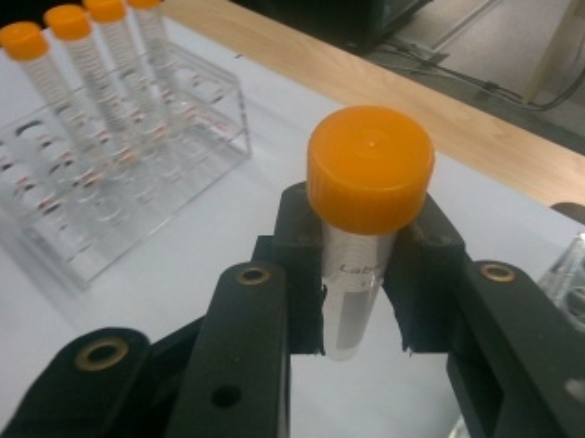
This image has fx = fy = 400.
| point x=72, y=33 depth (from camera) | 23.0 cm |
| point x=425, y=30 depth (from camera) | 175.7 cm |
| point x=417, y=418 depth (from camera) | 20.5 cm |
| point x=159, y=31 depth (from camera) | 27.0 cm |
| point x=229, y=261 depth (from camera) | 26.8 cm |
